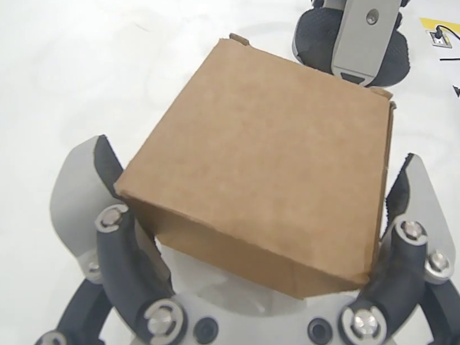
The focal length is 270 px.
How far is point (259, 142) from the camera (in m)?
0.095
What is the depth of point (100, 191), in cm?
8.0
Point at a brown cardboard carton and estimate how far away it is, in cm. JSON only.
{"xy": [261, 174], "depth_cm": 8.9}
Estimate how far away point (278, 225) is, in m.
0.080
